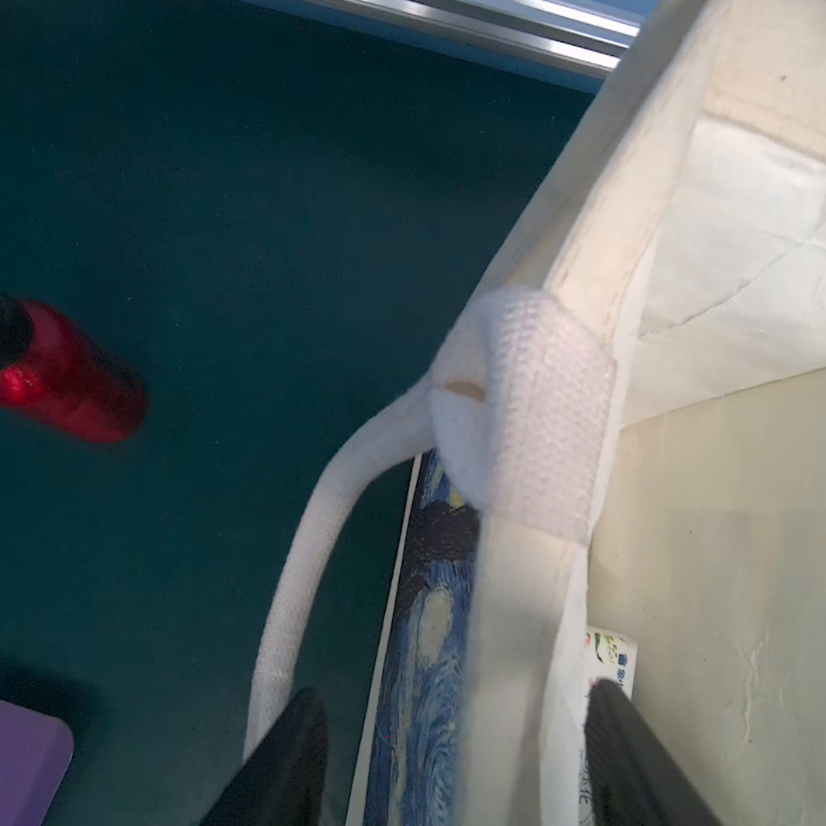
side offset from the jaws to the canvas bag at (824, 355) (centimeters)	right: 13.9
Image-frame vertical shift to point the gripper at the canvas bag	up
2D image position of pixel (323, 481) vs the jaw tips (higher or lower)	higher
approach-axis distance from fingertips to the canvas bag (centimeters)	11.9
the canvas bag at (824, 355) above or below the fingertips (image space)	above
